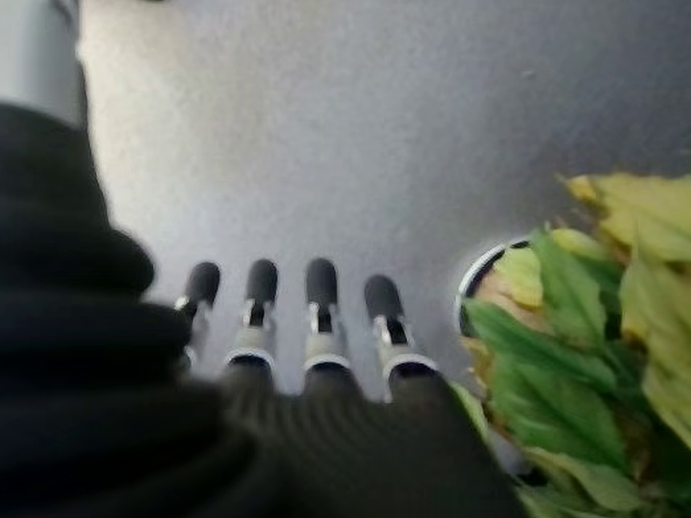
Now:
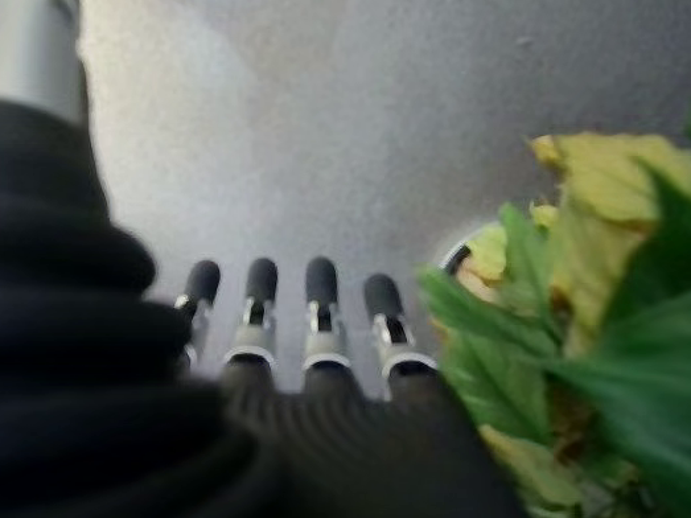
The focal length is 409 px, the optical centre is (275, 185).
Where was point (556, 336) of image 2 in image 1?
[614, 365]
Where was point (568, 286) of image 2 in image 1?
[643, 330]
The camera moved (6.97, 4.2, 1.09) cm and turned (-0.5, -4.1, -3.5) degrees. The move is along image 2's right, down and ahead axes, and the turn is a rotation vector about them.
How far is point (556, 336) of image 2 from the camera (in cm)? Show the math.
In image 1: (614, 365)
Lens distortion: too large to triangulate
Estimated depth ≈ 27.3 cm
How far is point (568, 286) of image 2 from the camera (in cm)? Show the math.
In image 1: (643, 330)
Lens distortion: too large to triangulate
Estimated depth ≈ 21.1 cm
